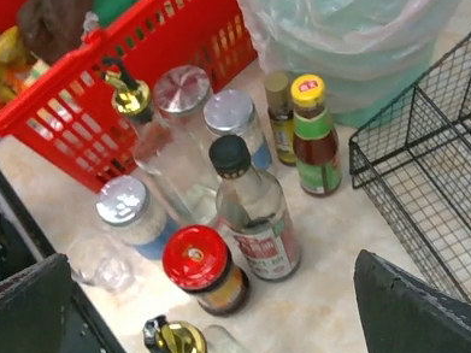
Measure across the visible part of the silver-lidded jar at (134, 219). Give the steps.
True span ≈ 5.6 cm
Endpoints: (117, 235), (156, 201)
Span in pixels = sqrt((156 - 117)^2 + (235 - 201)^2) = 52 px
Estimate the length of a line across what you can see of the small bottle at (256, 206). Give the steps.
True span ≈ 6.0 cm
Endpoints: (221, 218), (283, 198)
Span in pixels = sqrt((283 - 221)^2 + (218 - 198)^2) = 65 px
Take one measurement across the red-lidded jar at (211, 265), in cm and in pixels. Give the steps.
True span ≈ 5.8 cm
Endpoints: (185, 292), (228, 249)
Span in pixels = sqrt((228 - 185)^2 + (292 - 249)^2) = 61 px
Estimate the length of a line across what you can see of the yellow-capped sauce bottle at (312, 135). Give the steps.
True span ≈ 4.6 cm
Endpoints: (294, 137), (336, 133)
Span in pixels = sqrt((336 - 294)^2 + (137 - 133)^2) = 42 px
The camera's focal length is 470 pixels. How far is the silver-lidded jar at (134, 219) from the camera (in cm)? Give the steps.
Depth = focal length * true span / span in pixels = 470 * 5.6 / 52 = 50.6 cm
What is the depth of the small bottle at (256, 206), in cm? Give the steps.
Depth = focal length * true span / span in pixels = 470 * 6.0 / 65 = 43.4 cm
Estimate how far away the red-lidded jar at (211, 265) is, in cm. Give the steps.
Depth = focal length * true span / span in pixels = 470 * 5.8 / 61 = 44.7 cm
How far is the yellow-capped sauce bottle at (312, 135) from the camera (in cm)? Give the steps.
Depth = focal length * true span / span in pixels = 470 * 4.6 / 42 = 51.5 cm
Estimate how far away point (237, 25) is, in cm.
66.0
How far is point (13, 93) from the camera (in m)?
0.663
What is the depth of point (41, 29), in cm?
63.7
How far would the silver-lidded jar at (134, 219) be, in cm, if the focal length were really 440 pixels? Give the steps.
Depth = focal length * true span / span in pixels = 440 * 5.6 / 52 = 47.4 cm
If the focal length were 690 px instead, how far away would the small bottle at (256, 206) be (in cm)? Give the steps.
Depth = focal length * true span / span in pixels = 690 * 6.0 / 65 = 63.7 cm
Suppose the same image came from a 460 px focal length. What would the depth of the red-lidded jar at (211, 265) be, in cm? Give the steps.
Depth = focal length * true span / span in pixels = 460 * 5.8 / 61 = 43.7 cm
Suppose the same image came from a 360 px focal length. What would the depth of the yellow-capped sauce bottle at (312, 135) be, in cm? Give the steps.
Depth = focal length * true span / span in pixels = 360 * 4.6 / 42 = 39.4 cm
